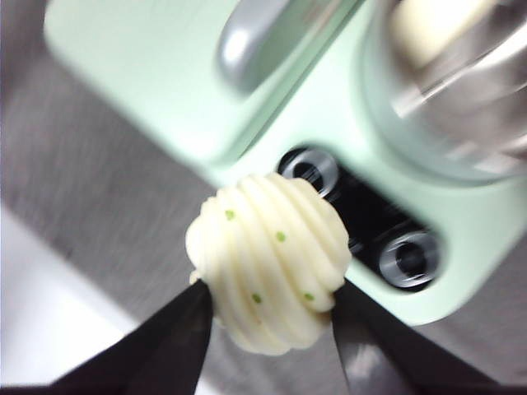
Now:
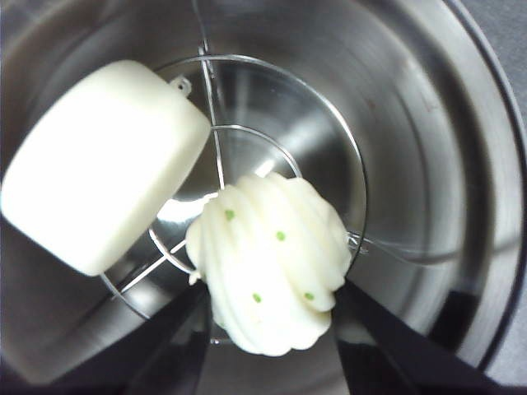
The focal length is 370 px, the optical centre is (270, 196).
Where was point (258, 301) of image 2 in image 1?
moved
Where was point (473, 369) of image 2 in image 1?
on the gripper
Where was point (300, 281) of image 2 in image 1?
moved
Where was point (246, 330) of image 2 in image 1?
moved
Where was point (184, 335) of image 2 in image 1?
on the gripper
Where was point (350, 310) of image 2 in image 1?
on the gripper
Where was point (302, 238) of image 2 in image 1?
moved
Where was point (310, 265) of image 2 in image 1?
moved
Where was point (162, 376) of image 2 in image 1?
on the gripper
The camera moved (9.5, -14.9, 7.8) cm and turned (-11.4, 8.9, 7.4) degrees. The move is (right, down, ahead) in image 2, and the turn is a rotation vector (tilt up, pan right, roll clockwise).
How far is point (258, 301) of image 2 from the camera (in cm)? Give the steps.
In image 1: it moved, so can't triangulate
Depth by eye ~ 10.0 cm
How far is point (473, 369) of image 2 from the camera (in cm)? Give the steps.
In image 1: it moves with the camera, so can't triangulate
Depth by eye ~ 7.0 cm
